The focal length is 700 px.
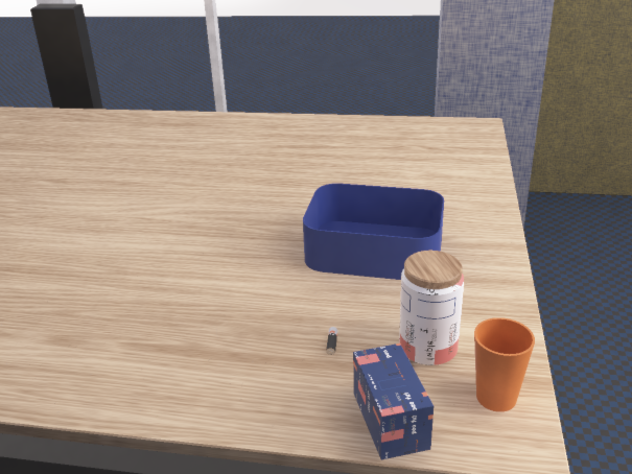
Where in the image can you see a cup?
(499, 368)

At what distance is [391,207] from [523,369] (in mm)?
514

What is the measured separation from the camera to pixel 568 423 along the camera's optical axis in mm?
1780

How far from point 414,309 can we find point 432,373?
0.107 metres

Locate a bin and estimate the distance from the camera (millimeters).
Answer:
(370, 218), 1394 millimeters

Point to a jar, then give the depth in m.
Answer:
(430, 307), 0.988 m

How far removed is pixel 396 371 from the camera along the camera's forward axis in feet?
3.049

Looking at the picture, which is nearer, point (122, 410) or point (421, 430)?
point (421, 430)

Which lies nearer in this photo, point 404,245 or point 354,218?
point 404,245

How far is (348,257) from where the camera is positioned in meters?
1.237

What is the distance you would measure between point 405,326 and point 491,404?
0.522 ft

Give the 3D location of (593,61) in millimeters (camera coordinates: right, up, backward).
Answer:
(986, 625, -2498)

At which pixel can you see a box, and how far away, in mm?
(392,401), 883 mm

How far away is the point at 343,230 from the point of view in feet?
4.535

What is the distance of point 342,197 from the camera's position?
1383 mm

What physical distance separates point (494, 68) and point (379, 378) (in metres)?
1.416

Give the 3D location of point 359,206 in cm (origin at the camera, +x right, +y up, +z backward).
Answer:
(8.7, 6.1, -138.4)

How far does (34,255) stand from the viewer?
4.414 ft

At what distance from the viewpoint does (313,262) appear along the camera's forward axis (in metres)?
1.263

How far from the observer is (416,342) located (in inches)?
40.56

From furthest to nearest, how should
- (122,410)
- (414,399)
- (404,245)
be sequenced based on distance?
(404,245) > (122,410) > (414,399)
